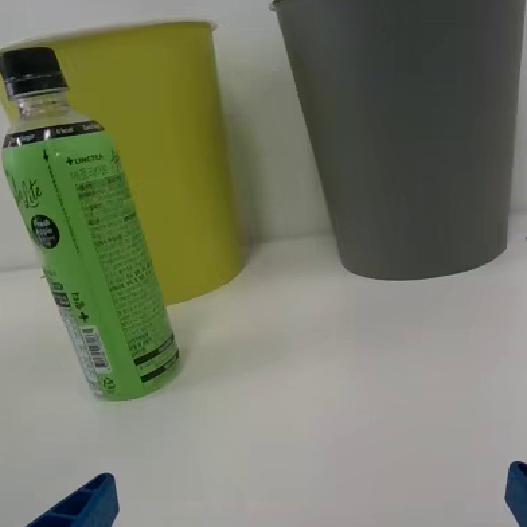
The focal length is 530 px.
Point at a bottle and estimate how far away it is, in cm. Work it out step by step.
Position in the image: (73, 192)
Opposite edges: (21, 50), (145, 393)
Apparent size = √((145 − 21)² + (393 − 50)²) = 365 px
Actual size ≈ 20.4 cm
Distance = focal length × actual size ÷ apparent size = 530 × 20.4 ÷ 365 = 29.6 cm
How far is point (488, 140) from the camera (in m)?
0.406
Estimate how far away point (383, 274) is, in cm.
46.2
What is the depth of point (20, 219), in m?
0.700
